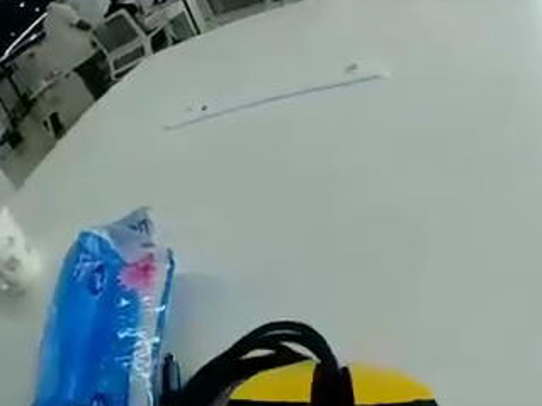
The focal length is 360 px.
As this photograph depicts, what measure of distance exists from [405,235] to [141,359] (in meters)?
0.166

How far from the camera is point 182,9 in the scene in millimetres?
3206

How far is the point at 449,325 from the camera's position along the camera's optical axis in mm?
147

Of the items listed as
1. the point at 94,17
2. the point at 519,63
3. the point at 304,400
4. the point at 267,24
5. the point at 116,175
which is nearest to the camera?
the point at 304,400

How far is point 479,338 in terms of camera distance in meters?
0.135

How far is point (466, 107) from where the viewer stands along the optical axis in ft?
0.860

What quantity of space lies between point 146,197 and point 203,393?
0.781 ft

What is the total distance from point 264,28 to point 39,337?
718 millimetres

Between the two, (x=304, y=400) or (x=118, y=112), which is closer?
(x=304, y=400)

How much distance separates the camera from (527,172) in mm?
188

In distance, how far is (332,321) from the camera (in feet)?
0.578

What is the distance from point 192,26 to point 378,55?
345.9cm

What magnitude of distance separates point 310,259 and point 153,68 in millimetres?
829

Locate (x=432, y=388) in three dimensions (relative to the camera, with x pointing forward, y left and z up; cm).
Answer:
(12.9, -6.7, -8.1)

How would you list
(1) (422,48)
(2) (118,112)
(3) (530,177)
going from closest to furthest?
(3) (530,177), (1) (422,48), (2) (118,112)

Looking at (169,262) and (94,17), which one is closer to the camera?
(169,262)

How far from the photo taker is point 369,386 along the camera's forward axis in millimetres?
92

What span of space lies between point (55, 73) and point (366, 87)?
4851 mm

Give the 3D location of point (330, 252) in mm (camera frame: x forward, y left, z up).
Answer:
(210, -35, -29)

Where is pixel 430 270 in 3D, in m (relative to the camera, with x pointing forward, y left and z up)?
(0.173, -0.083, -0.036)

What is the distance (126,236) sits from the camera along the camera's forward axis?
24.6cm

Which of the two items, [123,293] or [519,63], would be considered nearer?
[123,293]

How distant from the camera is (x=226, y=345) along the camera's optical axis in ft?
0.625
